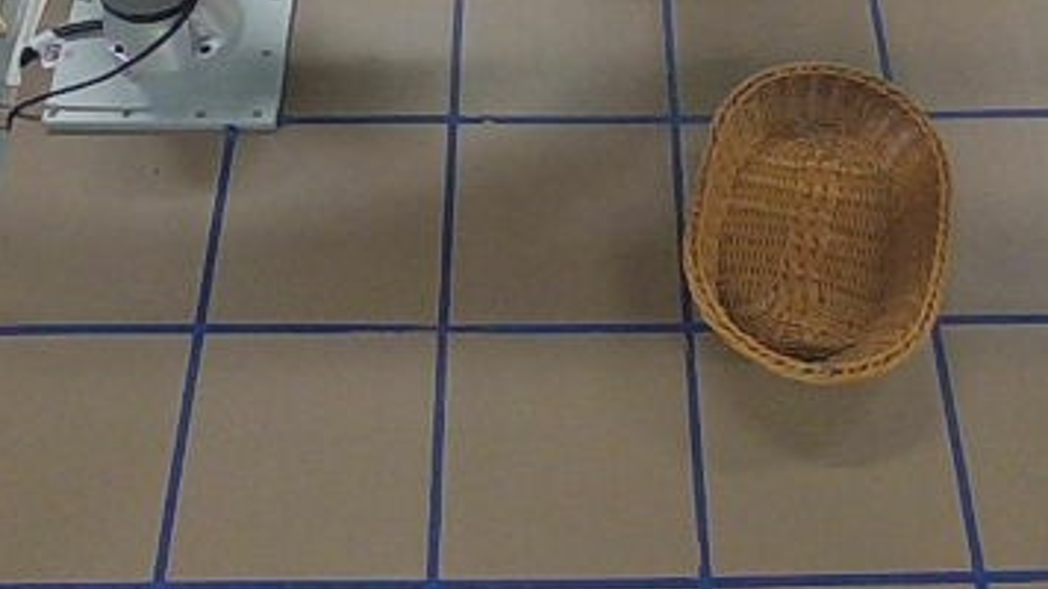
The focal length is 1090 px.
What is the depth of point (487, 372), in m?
1.041
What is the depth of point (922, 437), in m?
1.005
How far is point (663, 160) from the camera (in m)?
1.155
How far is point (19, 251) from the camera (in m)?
1.105
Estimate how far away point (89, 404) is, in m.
1.029
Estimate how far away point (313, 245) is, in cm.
111.3
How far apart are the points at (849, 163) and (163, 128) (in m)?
0.733
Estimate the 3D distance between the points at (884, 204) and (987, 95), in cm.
19.8
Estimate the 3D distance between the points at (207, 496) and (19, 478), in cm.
17.6
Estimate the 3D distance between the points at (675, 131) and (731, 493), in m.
0.387
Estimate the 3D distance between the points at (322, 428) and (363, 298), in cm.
13.3
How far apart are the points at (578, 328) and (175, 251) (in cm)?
41.9
